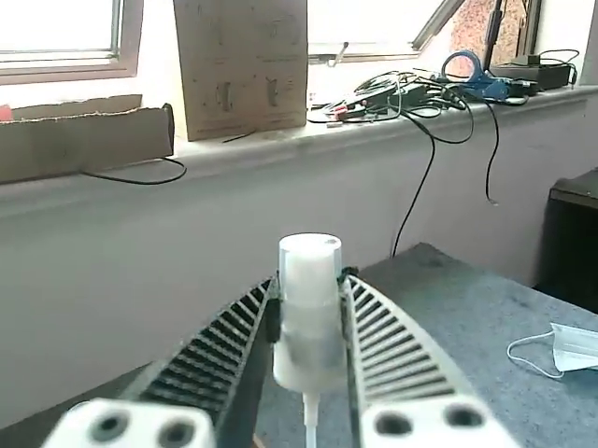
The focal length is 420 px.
From where the camera is, is the point at (377, 207) the more distant one compared to the point at (15, 394)? Reply YES or NO.
YES

Quick one: depth of the point at (288, 189)?
approximately 23.8 inches

Camera-to-point at (128, 145) range?
approximately 15.9 inches

